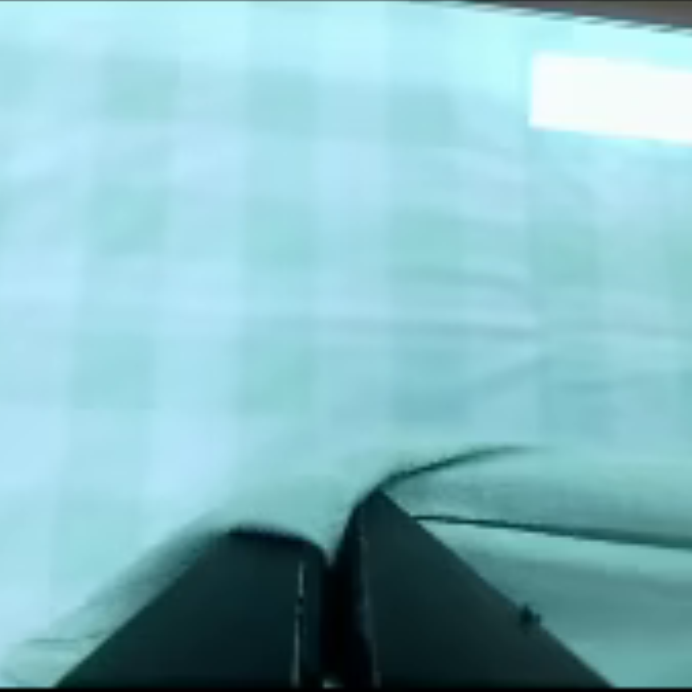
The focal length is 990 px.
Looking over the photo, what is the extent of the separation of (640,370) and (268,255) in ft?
0.672

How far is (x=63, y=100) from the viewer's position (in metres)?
0.517

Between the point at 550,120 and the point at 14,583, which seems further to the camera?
the point at 550,120

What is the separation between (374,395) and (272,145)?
14.8 cm

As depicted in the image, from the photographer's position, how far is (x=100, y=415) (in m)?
0.467

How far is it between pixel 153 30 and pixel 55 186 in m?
0.108

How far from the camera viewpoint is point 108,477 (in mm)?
456

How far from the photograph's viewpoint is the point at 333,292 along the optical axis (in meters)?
0.508

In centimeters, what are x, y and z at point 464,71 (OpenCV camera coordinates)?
(6.8, -15.7, 56.5)

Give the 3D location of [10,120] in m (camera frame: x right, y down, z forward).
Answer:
(-0.173, -0.116, 0.508)

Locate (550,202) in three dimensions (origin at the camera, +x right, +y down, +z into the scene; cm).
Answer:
(11.3, -7.9, 54.5)

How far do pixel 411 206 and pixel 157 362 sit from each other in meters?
0.160

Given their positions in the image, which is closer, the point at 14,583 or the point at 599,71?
the point at 14,583

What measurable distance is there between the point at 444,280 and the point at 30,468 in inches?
9.07

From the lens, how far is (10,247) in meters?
0.486

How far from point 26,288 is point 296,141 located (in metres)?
0.162

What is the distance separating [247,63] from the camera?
21.38 inches

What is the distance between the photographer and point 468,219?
1.750 ft

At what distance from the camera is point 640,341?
0.527 meters

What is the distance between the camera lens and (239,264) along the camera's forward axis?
503 millimetres
